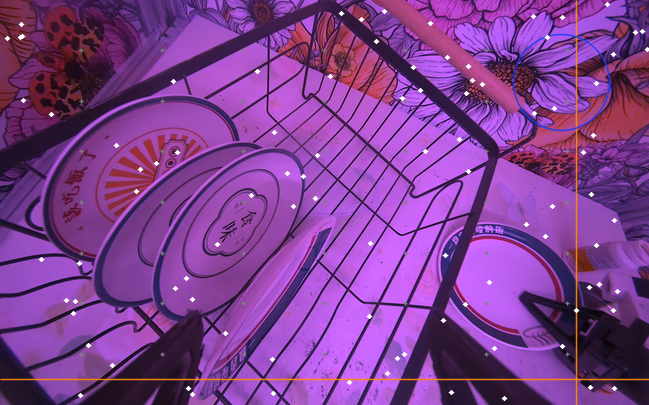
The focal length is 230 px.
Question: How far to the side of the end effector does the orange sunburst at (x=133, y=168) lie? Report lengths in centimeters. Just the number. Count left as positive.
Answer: 15.8

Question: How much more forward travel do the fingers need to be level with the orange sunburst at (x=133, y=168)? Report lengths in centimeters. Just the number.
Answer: 12.9

